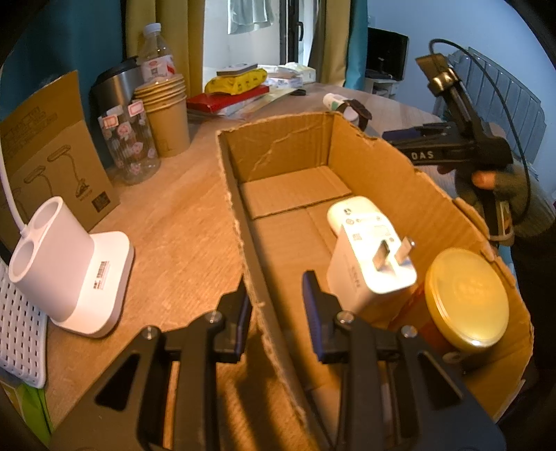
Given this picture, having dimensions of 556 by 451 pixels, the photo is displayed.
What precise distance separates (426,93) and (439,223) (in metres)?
2.27

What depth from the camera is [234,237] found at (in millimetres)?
177

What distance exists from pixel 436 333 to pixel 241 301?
0.291 ft

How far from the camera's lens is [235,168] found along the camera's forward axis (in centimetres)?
20.5

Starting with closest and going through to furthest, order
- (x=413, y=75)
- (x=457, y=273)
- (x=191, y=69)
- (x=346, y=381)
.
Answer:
(x=346, y=381) → (x=457, y=273) → (x=191, y=69) → (x=413, y=75)

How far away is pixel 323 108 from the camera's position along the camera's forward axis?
1.322ft

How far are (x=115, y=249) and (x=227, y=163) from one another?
4.98 inches

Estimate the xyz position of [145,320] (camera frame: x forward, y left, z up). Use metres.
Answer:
(0.123, 0.096, -0.071)

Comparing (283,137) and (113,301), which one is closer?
(113,301)

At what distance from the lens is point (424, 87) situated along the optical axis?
136.6 centimetres

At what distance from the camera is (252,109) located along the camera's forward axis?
15.21 inches

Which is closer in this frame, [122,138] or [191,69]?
[122,138]

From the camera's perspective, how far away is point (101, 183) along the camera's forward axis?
0.18m

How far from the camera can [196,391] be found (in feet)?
0.14

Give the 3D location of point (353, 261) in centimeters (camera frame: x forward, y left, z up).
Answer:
(9.5, -3.6, -1.7)

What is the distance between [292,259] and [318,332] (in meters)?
0.09

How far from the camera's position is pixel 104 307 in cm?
11.2

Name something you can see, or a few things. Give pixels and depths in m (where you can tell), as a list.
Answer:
- white plug charger (368, 256): 0.091 m
- gold lid (466, 298)
- patterned jar (132, 146): 0.201 m
- open cardboard box (278, 146): 0.204 m
